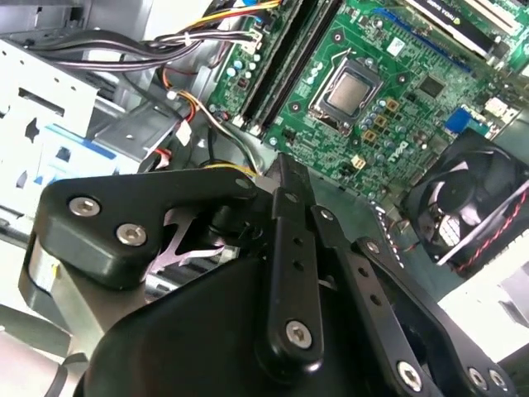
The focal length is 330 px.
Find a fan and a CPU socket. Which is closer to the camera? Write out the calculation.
Fan: at (473, 178), depth ≈ 25.9 cm
CPU socket: at (351, 84), depth ≈ 31.4 cm
Depths: 25.9 < 31.4
Closer: fan
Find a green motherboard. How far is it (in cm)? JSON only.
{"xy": [364, 95], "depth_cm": 32.0}
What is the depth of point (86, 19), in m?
0.32
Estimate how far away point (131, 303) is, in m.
0.07
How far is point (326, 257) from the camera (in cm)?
10.5
